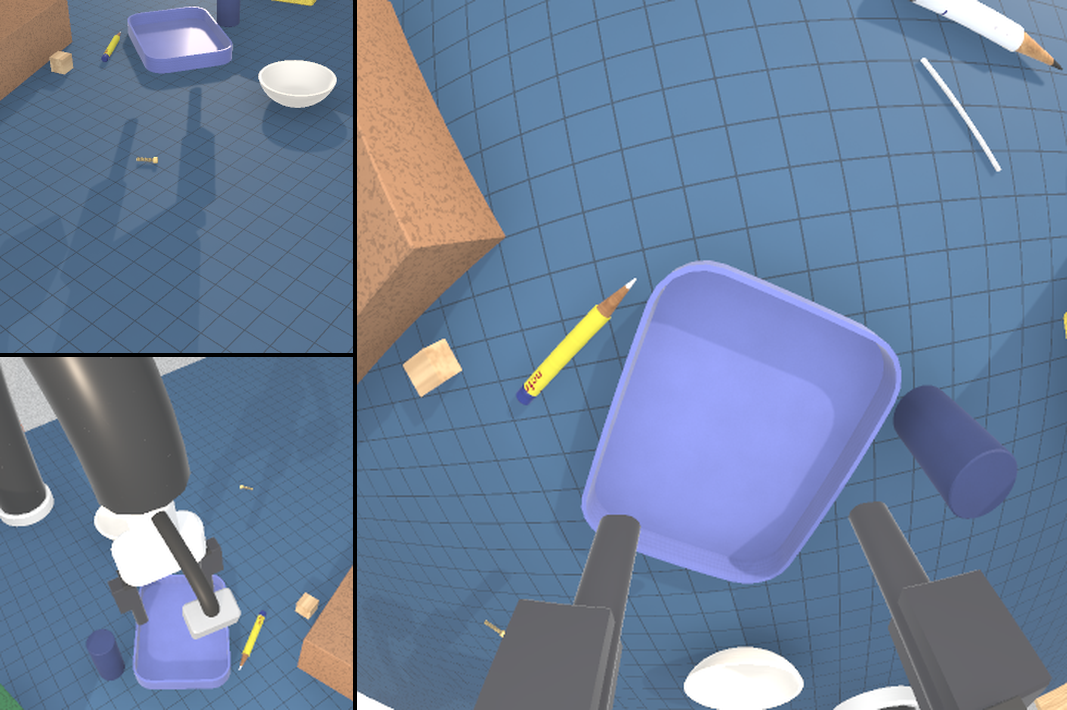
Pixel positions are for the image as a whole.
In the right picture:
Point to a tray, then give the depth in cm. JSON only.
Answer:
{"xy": [738, 422], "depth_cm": 19.4}

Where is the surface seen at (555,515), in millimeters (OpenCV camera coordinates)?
(-91, 94, 221)

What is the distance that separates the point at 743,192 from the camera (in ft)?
0.54

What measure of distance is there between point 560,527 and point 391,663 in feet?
1.58

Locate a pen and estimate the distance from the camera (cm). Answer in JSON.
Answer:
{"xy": [570, 345], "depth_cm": 18.0}

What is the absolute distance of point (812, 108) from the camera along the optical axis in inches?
6.02

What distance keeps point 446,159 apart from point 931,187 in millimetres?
219

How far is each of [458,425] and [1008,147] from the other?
1.066ft

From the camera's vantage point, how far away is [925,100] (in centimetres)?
14.7

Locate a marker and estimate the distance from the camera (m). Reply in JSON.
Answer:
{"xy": [990, 27], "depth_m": 0.120}

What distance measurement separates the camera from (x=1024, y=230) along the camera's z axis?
16.1 cm

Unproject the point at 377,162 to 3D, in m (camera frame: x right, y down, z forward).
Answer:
(-0.118, -0.068, 0.104)

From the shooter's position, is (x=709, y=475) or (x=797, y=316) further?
(x=709, y=475)

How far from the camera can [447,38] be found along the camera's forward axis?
142 millimetres

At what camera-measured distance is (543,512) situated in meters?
0.22

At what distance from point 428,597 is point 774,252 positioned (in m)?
0.39

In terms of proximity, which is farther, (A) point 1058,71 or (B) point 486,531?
(B) point 486,531

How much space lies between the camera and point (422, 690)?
35.4 cm

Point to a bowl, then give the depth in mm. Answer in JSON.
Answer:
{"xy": [743, 679], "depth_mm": 261}

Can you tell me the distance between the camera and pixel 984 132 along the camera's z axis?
0.15 meters

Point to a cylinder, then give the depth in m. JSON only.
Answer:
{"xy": [954, 452], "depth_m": 0.136}

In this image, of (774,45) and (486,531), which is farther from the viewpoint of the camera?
(486,531)

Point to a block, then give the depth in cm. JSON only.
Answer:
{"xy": [431, 367], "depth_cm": 17.5}
